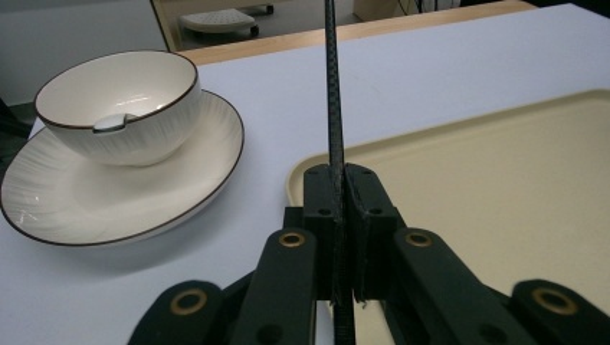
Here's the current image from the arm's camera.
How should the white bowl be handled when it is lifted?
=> The bowl should be gripped gently and kept level, as it may chip or break.
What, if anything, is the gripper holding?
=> The gripper is holding a slender, dark stick with a textured surface.
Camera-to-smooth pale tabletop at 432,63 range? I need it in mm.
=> 396
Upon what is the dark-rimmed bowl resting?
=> The bowl is resting on a white plate with a dark rim.
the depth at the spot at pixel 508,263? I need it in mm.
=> 210
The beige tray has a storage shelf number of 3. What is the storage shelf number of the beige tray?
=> Shelf number 3.
